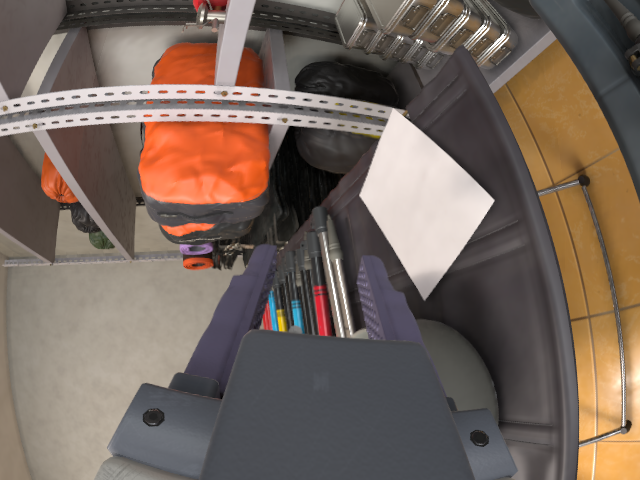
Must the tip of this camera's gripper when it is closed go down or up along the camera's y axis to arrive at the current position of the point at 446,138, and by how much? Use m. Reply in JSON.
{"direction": "up", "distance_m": 0.095}

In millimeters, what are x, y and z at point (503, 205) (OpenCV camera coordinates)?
(122, -23, 183)

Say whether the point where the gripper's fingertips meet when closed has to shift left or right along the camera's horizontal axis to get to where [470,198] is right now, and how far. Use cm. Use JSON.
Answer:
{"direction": "right", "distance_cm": 11.0}

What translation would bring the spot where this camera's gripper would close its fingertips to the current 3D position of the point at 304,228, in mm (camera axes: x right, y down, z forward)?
(-26, -33, 375)

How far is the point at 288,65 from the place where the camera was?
91.8 centimetres

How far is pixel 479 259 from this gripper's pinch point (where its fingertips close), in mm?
121

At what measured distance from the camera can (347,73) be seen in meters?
0.84

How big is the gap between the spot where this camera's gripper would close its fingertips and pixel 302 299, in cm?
36.6

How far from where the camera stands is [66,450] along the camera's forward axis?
1.62 metres

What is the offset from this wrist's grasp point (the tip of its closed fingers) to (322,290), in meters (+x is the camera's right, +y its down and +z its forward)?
(0.005, 0.058, 0.269)

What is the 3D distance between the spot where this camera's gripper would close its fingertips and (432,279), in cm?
12.5

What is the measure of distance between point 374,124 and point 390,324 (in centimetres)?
68.6

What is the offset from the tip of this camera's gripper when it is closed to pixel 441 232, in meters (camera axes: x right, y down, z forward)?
(0.098, -0.019, 0.068)

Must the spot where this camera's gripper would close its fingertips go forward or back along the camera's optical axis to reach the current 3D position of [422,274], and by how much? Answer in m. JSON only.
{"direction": "forward", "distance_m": 0.091}

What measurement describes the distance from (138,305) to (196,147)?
228.8 cm

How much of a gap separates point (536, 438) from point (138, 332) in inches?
109.06

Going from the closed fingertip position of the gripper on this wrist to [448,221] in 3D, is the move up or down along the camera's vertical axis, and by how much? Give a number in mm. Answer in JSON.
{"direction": "up", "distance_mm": 27}

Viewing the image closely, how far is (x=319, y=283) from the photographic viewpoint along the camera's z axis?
43.8 cm

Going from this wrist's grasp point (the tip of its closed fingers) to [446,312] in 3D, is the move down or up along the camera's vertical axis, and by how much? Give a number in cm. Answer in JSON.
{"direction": "down", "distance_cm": 4.6}

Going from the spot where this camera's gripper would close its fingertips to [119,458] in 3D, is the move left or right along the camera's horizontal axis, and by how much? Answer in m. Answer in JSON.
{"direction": "left", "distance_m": 0.035}
